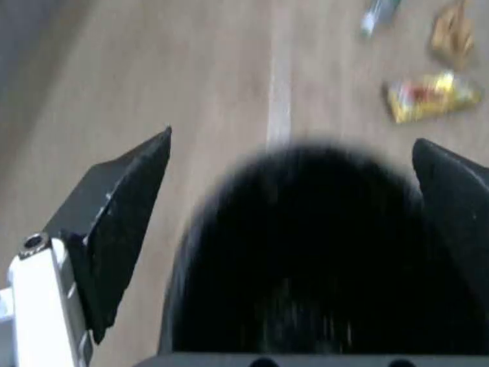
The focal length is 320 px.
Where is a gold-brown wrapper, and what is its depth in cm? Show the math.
Position in the image: (430, 95)
Edges: (429, 75), (438, 115)
Apparent size = sqrt((438 - 429)**2 + (115 - 75)**2) = 41 px
Real size ~ 8.8 cm
Distance from the camera = focal length * real size / apparent size = 320 * 8.8 / 41 = 68.7 cm
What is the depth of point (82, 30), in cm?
74.9
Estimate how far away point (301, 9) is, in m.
0.822
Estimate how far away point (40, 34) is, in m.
0.732
